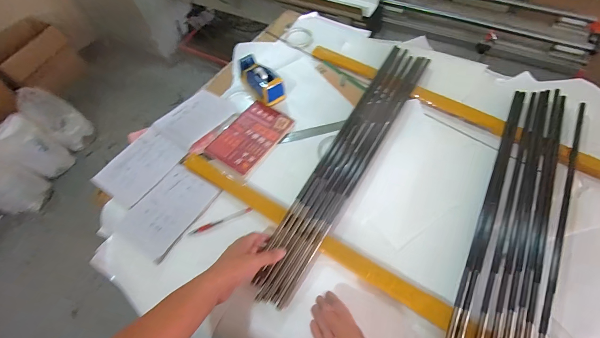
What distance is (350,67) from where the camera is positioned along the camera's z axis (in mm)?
821

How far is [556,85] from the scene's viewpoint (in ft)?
2.342

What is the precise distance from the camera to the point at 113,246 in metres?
0.603

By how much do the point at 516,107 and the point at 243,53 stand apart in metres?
0.731

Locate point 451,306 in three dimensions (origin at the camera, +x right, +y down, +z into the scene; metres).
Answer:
(0.253, 0.229, 0.469)

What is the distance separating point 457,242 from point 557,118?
1.398 feet

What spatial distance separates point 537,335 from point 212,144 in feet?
2.386

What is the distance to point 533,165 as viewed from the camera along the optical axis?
605mm

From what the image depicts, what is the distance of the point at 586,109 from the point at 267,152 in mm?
792

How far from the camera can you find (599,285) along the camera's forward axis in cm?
49.4

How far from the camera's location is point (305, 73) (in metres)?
0.823

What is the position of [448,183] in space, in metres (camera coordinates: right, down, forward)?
(0.323, 0.030, 0.608)

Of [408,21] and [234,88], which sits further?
[408,21]

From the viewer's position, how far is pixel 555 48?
1191mm

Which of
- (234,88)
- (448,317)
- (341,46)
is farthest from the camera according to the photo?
(341,46)

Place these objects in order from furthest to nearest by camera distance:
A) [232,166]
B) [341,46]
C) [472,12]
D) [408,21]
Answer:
1. [472,12]
2. [408,21]
3. [341,46]
4. [232,166]

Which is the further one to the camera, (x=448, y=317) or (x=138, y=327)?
(x=448, y=317)

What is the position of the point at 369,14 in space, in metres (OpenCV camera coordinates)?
(0.312, -0.692, 1.259)

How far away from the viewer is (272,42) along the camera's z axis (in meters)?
0.882

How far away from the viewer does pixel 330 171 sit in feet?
2.048

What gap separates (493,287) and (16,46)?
2.892 metres

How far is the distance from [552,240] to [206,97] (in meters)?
0.827

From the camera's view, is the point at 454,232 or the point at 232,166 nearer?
the point at 454,232
